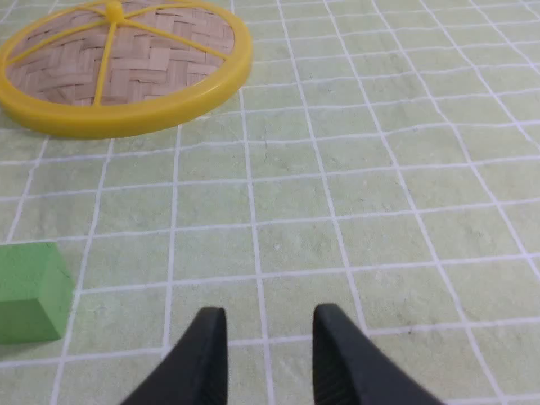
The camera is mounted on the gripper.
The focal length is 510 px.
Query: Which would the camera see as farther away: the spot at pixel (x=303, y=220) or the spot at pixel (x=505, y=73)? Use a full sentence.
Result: Checking the spot at pixel (x=303, y=220) against the spot at pixel (x=505, y=73), the farther from the camera turns out to be the spot at pixel (x=505, y=73).
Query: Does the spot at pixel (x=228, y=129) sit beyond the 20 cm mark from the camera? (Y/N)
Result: Y
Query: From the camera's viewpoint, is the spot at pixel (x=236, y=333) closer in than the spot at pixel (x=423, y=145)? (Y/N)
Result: Y
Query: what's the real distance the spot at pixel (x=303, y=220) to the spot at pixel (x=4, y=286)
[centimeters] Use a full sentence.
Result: The distance separating the spot at pixel (x=303, y=220) and the spot at pixel (x=4, y=286) is roughly 15.3 cm.
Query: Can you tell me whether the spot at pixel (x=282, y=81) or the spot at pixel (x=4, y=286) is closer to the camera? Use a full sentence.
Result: Depth-wise, of the spot at pixel (x=282, y=81) and the spot at pixel (x=4, y=286), the nearer is the spot at pixel (x=4, y=286).
